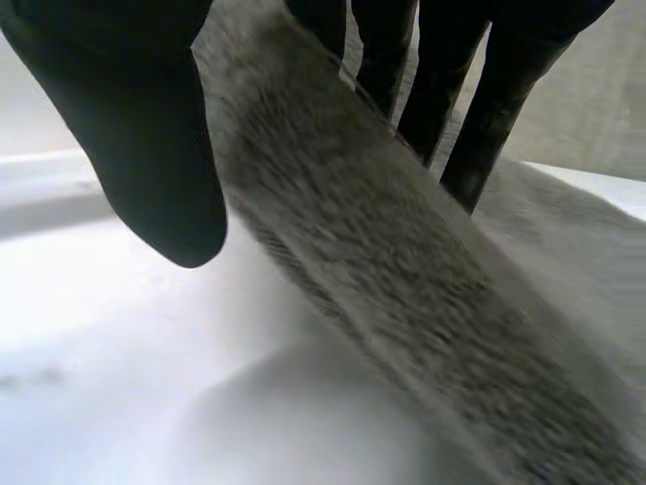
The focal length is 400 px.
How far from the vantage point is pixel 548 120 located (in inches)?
23.41

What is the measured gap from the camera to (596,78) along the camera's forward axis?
54.1 centimetres

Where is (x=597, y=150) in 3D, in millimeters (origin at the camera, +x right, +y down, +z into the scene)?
(395, -127, 561)

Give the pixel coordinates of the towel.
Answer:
(404, 302)

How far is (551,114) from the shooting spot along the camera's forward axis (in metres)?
0.589

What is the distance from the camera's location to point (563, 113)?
1.898 ft

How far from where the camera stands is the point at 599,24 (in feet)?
1.724

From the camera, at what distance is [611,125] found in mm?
543

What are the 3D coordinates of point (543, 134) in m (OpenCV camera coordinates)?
(0.343, -0.160, 0.605)

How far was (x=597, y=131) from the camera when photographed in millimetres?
555

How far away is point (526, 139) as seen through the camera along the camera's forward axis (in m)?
0.623
